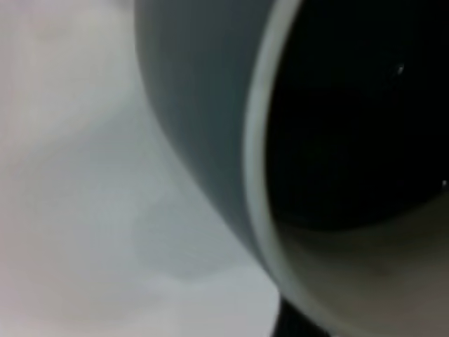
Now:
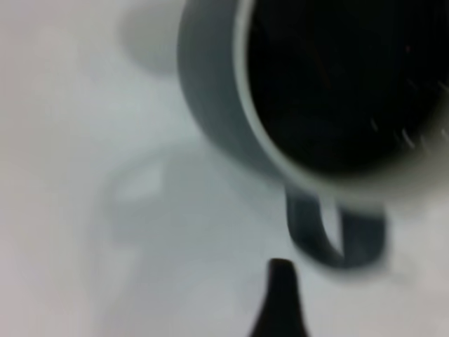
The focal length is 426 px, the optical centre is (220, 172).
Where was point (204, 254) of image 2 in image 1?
out of view
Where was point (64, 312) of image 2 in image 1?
out of view
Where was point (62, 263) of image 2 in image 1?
out of view
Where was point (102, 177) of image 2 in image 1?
out of view
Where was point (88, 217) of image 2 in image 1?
out of view
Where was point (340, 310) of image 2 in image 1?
out of view
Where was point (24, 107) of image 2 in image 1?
out of view
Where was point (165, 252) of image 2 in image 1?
out of view
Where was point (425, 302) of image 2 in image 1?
out of view
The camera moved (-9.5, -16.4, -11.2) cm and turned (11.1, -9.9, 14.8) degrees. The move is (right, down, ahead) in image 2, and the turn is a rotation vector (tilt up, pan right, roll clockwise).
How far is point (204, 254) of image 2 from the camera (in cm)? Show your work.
Same point in image 1: out of view, so can't triangulate
Estimated depth ≈ 21.7 cm
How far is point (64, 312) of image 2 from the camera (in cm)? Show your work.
Same point in image 1: out of view, so can't triangulate
Estimated depth ≈ 21.1 cm
